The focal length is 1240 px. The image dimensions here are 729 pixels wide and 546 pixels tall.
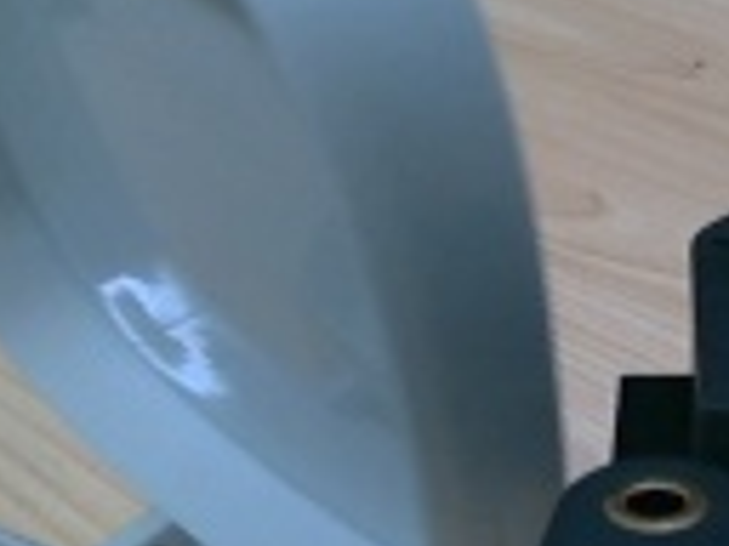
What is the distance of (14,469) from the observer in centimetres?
29.2

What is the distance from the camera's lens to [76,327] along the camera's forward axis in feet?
0.680

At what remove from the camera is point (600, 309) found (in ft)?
0.933

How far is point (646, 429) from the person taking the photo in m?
0.089
